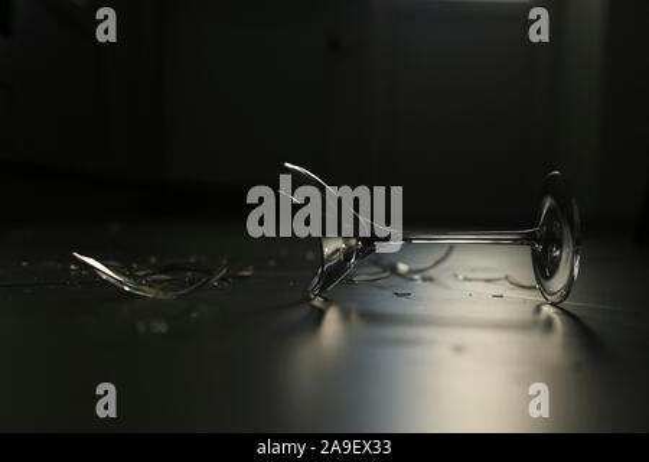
Query: Guess how far the surface at x=316, y=188 is from the lens. A rough figure will do. Tell me briefly.
Result: The depth of the surface at x=316, y=188 is 485mm.
Query: The wine glass stem @ x=476, y=237 and the wine glass base @ x=557, y=241: distance? A rough figure will do. Tell me briefly.
Result: The distance of the wine glass stem @ x=476, y=237 from the wine glass base @ x=557, y=241 is about 42mm.
Query: Report the depth value at the wine glass base @ x=557, y=241. A rough figure will do. Tell me briefly.
Result: The estimated depth of the wine glass base @ x=557, y=241 from the camera is 495mm.
Query: For the log: distance between the surface at x=316, y=188 and the surface at x=358, y=233? A rough figure will do. Tell me briefly.
Result: The vector from the surface at x=316, y=188 to the surface at x=358, y=233 has a length of 39mm.
